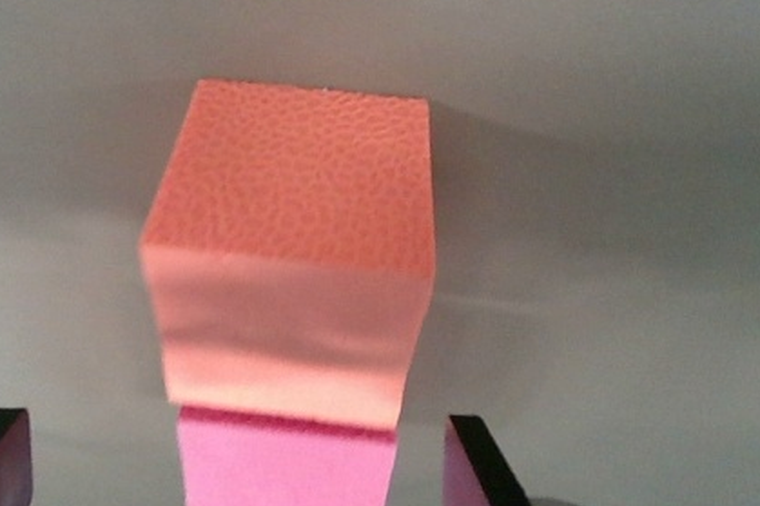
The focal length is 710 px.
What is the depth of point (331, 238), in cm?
14.4
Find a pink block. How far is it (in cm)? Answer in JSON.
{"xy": [280, 483], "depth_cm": 19.8}
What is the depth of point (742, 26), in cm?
15.4
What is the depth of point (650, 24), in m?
0.156
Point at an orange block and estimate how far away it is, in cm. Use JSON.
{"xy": [287, 240], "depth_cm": 14.4}
